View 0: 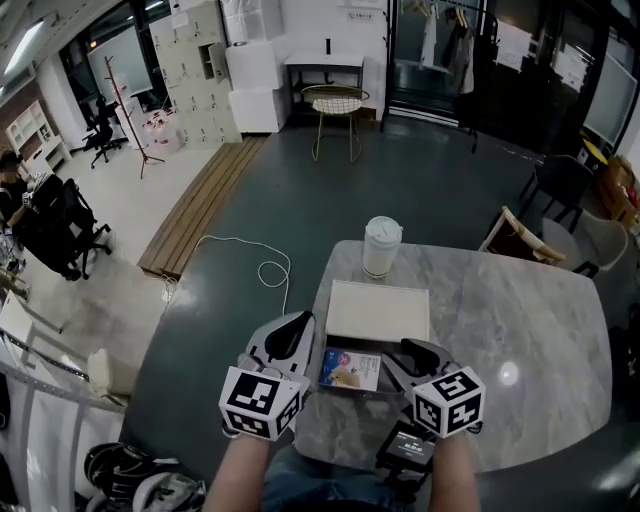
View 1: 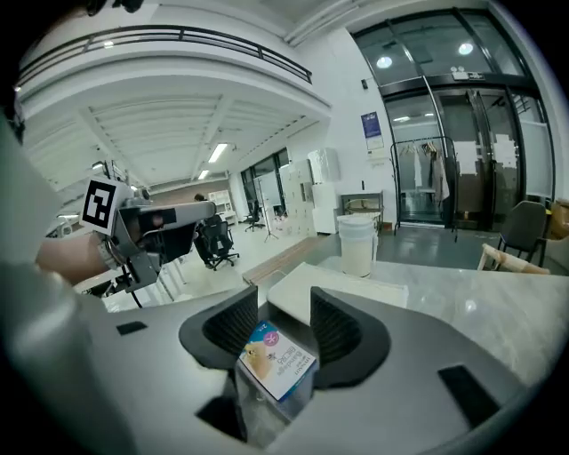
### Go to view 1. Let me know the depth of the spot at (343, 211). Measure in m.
approx. 2.41 m

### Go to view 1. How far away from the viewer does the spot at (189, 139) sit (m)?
approx. 2.27 m

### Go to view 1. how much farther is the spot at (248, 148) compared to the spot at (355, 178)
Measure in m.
approx. 1.61 m

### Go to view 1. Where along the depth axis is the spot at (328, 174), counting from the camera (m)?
approx. 2.35 m

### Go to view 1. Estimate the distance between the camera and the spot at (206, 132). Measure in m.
approx. 2.16 m

